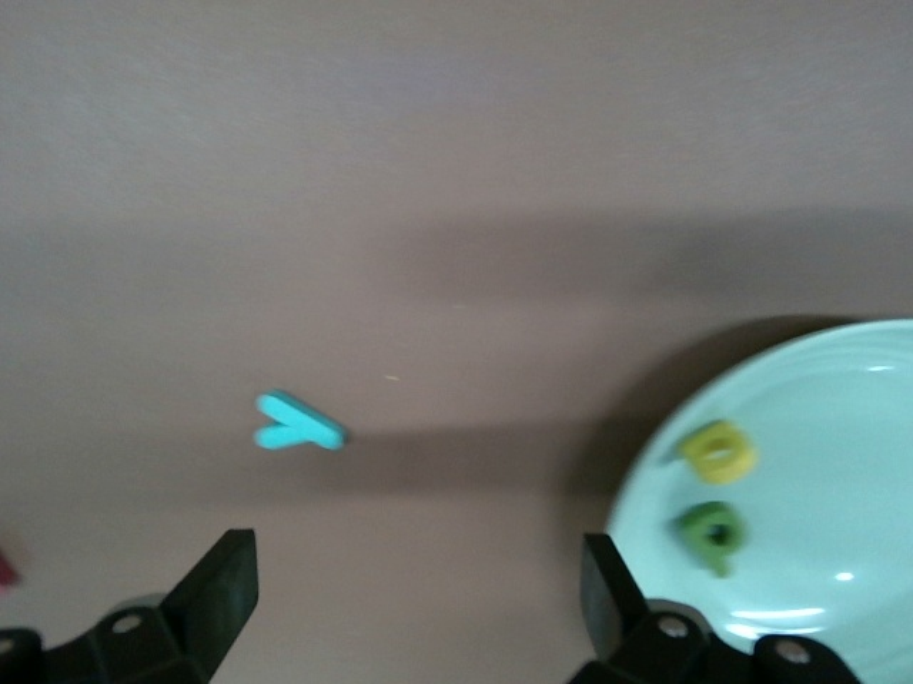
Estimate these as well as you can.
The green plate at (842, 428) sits 7.1 in from the gripper's fingertips.
